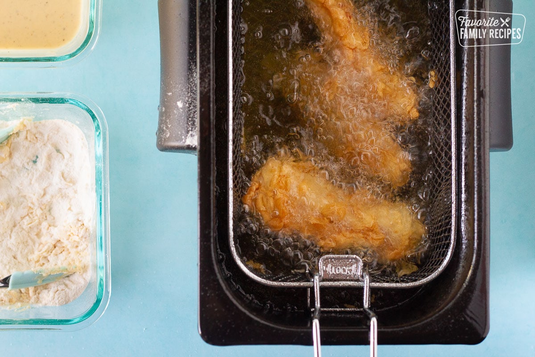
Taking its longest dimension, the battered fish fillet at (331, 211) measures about 13.0 centimeters.
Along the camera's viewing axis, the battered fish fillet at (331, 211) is 43.2 centimeters out.
